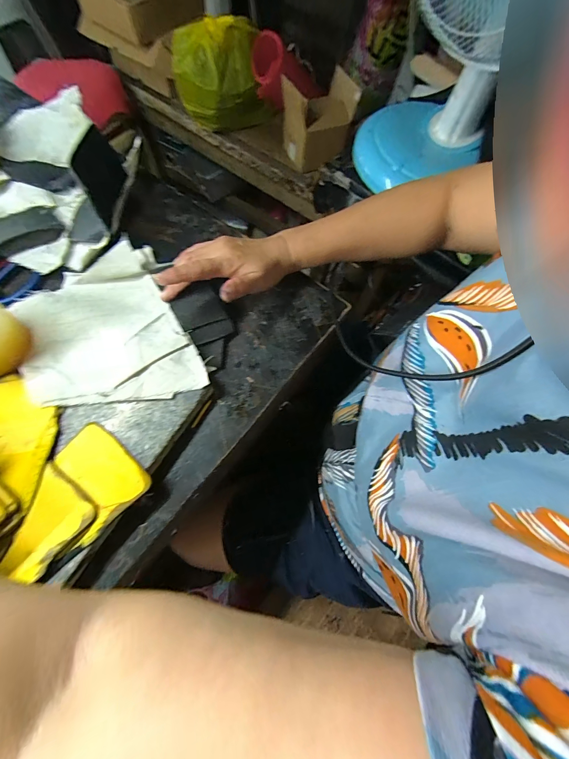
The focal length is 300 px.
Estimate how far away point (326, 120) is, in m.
0.75
